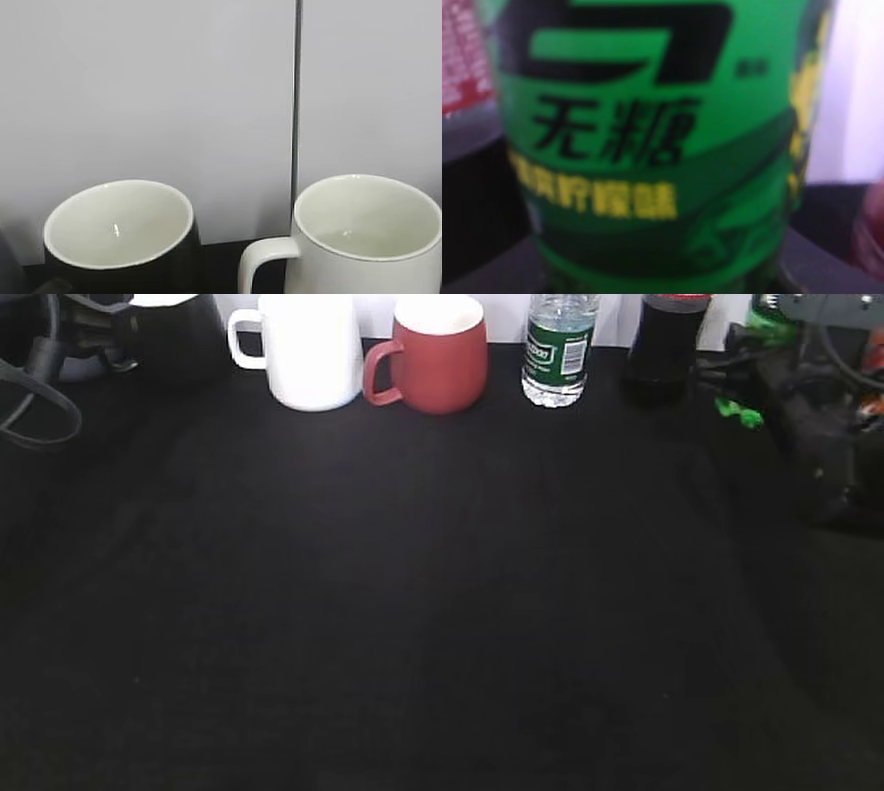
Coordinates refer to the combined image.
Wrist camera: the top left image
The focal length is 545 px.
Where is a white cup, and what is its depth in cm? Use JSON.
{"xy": [367, 265], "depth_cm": 26.3}
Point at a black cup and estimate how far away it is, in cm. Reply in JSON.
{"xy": [121, 233], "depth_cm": 33.9}
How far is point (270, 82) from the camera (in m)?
0.348
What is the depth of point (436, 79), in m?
0.365
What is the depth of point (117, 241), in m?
0.338
